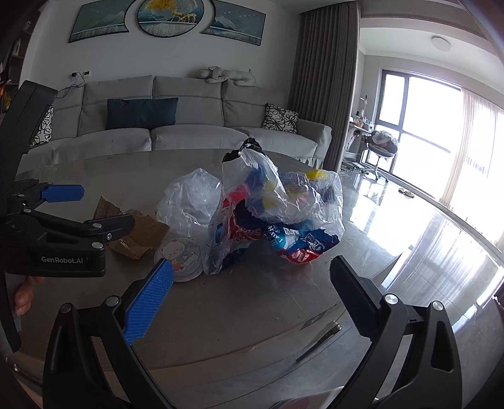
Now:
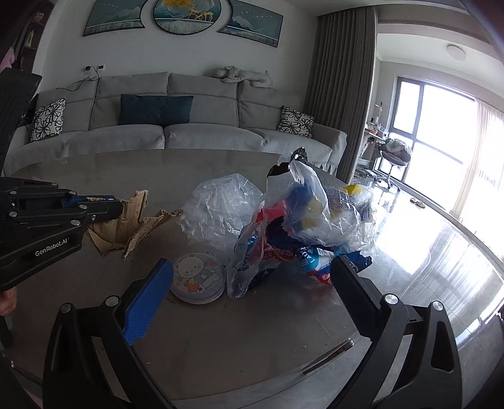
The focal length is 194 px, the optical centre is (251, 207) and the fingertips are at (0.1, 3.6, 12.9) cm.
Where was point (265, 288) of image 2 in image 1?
[240, 268]
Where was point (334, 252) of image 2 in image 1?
[298, 230]
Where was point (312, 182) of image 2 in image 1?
[264, 165]
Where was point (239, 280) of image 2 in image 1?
[213, 258]
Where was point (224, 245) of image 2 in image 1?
[200, 229]
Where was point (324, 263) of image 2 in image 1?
[290, 241]
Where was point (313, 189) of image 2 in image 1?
[266, 171]
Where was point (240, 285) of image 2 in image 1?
[214, 263]
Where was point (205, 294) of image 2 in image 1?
[186, 272]
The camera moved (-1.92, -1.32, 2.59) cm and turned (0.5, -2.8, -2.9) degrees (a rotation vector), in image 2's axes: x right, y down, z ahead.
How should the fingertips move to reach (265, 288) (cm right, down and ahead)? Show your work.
Match in image 1: (240, 268)
Lens distortion: too large to triangulate
Estimated depth ≈ 18.6 cm
Right of the camera ≈ 1.4 cm
Down from the camera ≈ 8.4 cm
Offset = (right, down, depth) - fingertips = (1.4, 8.4, 18.6) - (0.1, 3.6, 12.9) = (1.3, 4.8, 5.7) cm
Would closing now pinch that exact spot? no
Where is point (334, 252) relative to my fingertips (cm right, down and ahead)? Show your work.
Match in image 1: (298, 230)
Lens distortion: too large to triangulate
Estimated depth ≈ 17.3 cm
Right of the camera ≈ 8.0 cm
Down from the camera ≈ 4.4 cm
Offset = (right, down, depth) - fingertips = (8.0, 4.4, 17.3) - (0.1, 3.6, 12.9) = (7.9, 0.8, 4.4) cm
Would closing now pinch that exact spot? no
